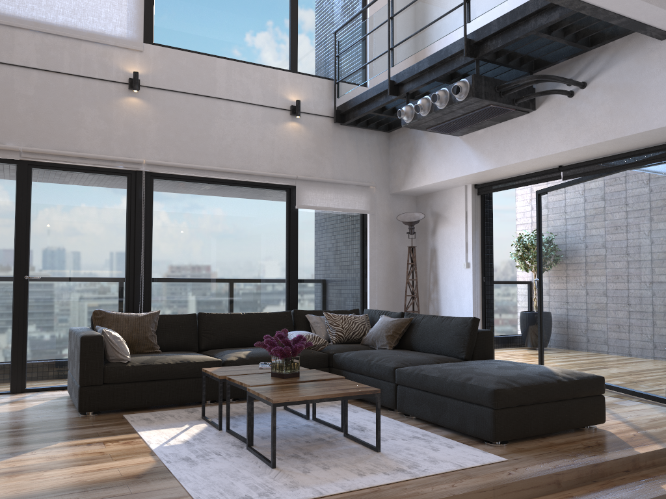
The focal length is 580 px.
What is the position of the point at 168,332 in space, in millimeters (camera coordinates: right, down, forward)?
(-1459, 661, 5103)

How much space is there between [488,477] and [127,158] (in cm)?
427

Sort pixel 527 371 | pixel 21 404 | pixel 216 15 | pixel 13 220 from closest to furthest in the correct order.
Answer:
pixel 527 371 → pixel 21 404 → pixel 13 220 → pixel 216 15

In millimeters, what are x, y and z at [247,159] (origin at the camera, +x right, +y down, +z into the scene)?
(-902, -1044, 6084)

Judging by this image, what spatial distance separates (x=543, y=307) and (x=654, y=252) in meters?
1.75

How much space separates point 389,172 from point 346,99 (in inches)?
39.5

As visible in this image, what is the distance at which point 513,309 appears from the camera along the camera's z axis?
370 inches

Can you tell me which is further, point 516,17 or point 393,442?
point 516,17

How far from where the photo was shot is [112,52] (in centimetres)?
547

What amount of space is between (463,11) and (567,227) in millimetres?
2536

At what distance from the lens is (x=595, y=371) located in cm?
556

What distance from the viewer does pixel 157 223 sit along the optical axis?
5686 millimetres

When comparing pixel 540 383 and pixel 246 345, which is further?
pixel 246 345

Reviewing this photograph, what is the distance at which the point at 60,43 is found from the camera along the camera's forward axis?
5.25m

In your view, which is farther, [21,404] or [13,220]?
[13,220]

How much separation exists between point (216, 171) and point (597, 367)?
166 inches

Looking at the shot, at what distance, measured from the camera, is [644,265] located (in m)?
4.95

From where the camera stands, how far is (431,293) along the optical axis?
6.83 m

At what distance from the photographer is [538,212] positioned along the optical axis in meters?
6.53

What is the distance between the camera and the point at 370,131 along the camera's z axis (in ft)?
22.5

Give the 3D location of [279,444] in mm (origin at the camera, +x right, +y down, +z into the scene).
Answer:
(-316, 1094, 3394)

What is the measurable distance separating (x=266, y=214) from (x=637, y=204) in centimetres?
360

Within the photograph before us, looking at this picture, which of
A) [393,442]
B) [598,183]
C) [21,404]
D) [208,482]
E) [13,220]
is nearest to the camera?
[208,482]
